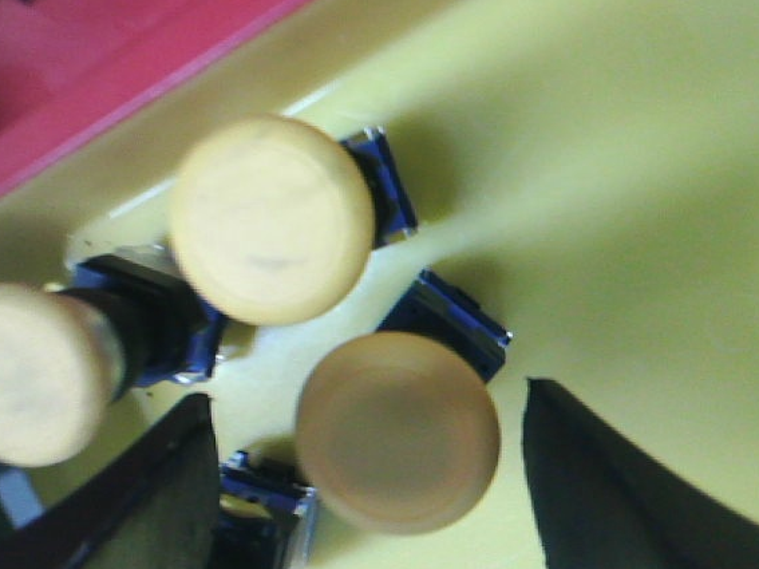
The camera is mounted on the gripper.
Input: Poking the yellow tray seen at (586,111) so it moves away from the image's vertical centre line: right or left side?
Output: left
Input: If the yellow tray seen at (586,111) were slid straight up to the top edge of the photo, would it still be in the right half?
Output: yes
